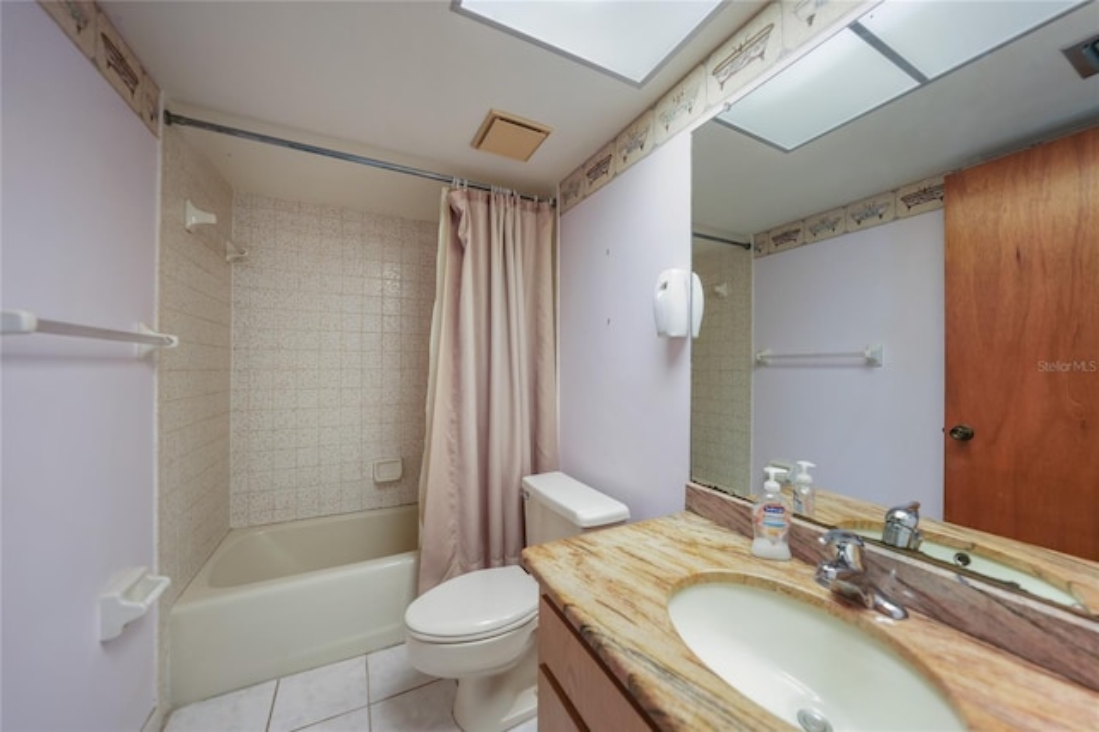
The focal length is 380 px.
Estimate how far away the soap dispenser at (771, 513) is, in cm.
84.1
